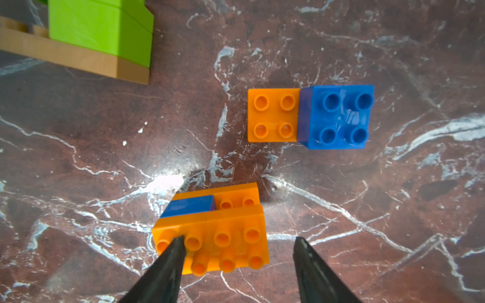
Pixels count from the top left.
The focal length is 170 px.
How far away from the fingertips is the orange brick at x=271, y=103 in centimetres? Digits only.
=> 8.1
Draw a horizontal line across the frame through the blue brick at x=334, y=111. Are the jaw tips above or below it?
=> below
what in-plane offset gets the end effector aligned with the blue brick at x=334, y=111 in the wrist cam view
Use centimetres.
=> right by 5.0; up by 6.4
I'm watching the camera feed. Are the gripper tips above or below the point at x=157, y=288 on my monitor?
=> above
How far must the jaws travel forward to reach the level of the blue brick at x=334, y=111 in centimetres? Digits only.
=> 2.6
